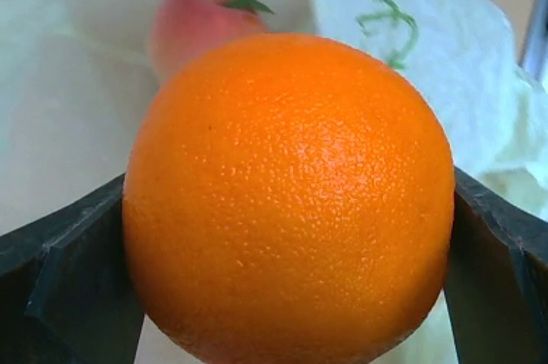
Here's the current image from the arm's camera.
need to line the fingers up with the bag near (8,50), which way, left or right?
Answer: left
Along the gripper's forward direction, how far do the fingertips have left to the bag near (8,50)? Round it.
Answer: approximately 0.17 meters
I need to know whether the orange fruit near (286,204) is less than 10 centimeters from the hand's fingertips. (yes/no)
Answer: yes
